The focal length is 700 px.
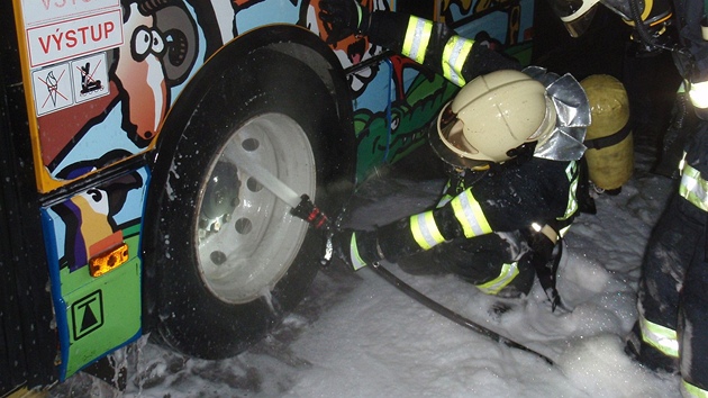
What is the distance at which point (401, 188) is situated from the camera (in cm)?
469

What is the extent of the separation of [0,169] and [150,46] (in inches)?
23.8

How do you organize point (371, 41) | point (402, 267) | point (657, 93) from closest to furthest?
point (371, 41), point (402, 267), point (657, 93)

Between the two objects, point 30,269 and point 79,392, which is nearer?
point 30,269

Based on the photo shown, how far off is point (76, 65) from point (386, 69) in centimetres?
188

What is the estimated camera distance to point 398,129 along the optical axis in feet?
12.8

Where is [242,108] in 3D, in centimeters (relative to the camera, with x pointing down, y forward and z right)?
(-35, 272, -44)

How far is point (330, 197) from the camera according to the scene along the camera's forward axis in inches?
136

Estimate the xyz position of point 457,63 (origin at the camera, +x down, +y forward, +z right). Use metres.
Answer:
(-0.68, 3.48, 0.52)

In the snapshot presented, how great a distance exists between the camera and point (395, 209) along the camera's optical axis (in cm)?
441

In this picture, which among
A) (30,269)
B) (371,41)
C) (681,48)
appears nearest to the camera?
(30,269)

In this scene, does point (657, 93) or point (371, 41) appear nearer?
point (371, 41)

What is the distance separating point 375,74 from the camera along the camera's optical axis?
11.6 ft

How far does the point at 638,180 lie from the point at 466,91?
2.56 metres

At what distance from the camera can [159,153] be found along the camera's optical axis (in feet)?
7.86

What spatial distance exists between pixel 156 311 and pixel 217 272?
22.6 inches

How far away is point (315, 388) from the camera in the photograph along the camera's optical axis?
119 inches

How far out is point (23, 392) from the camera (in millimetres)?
2193

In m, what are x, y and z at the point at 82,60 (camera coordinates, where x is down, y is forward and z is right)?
(-0.40, 2.02, -0.79)

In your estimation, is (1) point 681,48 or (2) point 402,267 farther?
(2) point 402,267

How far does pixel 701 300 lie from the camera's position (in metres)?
2.82

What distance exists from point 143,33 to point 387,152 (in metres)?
1.90

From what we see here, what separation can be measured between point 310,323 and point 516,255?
3.53 feet
